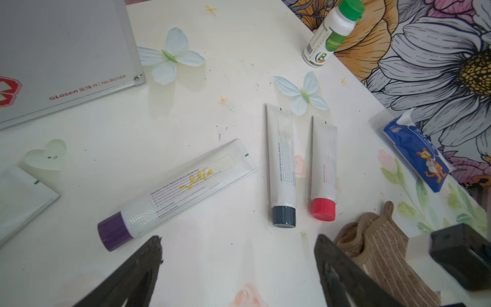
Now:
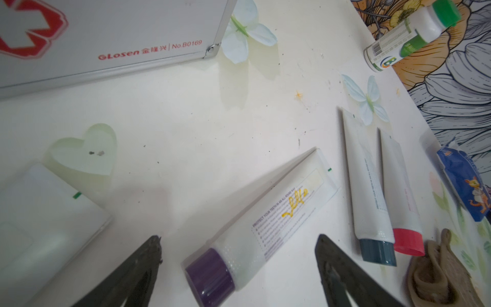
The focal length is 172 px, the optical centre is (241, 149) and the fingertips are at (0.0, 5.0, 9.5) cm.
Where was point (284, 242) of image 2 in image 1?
[179, 205]
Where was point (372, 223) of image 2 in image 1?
[276, 192]
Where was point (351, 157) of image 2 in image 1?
[270, 143]
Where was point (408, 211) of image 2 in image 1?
[322, 182]
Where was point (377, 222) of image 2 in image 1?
[279, 191]
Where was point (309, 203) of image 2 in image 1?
[213, 179]
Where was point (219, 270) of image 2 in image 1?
[118, 224]
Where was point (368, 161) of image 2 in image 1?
[283, 144]
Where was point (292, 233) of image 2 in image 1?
[189, 200]
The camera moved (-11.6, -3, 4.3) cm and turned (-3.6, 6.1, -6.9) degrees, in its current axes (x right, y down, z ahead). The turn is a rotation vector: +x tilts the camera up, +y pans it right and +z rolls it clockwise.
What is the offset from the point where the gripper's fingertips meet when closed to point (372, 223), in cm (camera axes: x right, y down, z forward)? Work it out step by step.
Same point in image 1: (276, 192)
Lens distortion: small
With the camera's turn undone = (276, 192) rotated by (3.6, -6.1, 6.9) degrees = (252, 183)
Disparity in x = 252 - 372 = -120 px
Pixels from centre = 252 - 241 = 11 px
Depth = (focal length · move right - pixels from centre · move ahead) / disparity = (172 · (-11.6) - 11 · 4.3) / (-120) = (-1995.2 - 47.3) / (-120) = -2042.5 / (-120) = 17.0 cm
Right of the camera ≈ 12.9 cm
Down from the camera ≈ 6.9 cm
Offset = (right, down, depth) - fingertips = (12.9, 6.9, 17.0) - (0.0, 5.0, 9.5) = (12.9, 1.9, 7.5) cm
Is that point where the fingertips would close? no
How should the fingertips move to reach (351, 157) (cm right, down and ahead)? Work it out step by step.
Same point in image 1: (270, 143)
Lens distortion: small
With the camera's turn undone = (270, 143) rotated by (3.6, -6.1, 6.9) degrees = (253, 135)
Disparity in x = 253 - 351 = -98 px
Pixels from centre = 253 - 241 = 12 px
Depth = (focal length · move right - pixels from centre · move ahead) / disparity = (172 · (-11.6) - 12 · 4.3) / (-98) = (-1995.2 - 51.6) / (-98) = -2046.8 / (-98) = 20.9 cm
Right of the camera = (x - centre x) · depth / focal length = (351 - 241) · 20.9 / 172 = 13.4 cm
Down from the camera = (y - centre y) · depth / focal length = (157 - 149) · 20.9 / 172 = 1.0 cm
Offset = (right, down, depth) - fingertips = (13.4, 1.0, 20.9) - (0.0, 5.0, 9.5) = (13.4, -4.0, 11.4) cm
Is that point where the fingertips would close? no
